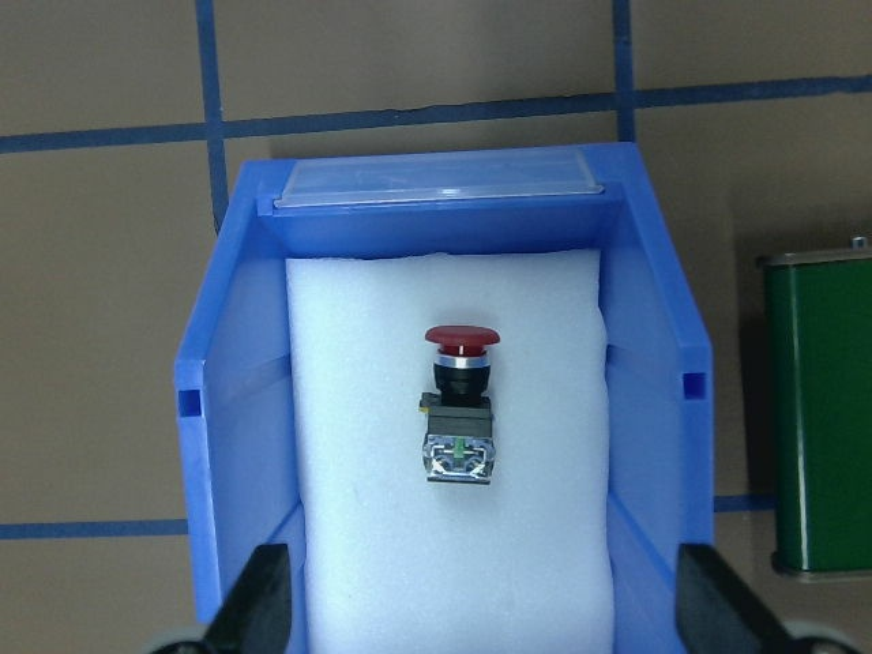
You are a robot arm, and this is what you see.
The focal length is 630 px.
fingertip-to-red-capped button located at (458,339) displacement (centimetres; use signs: + is right and up and forward) = [0, 4, 15]
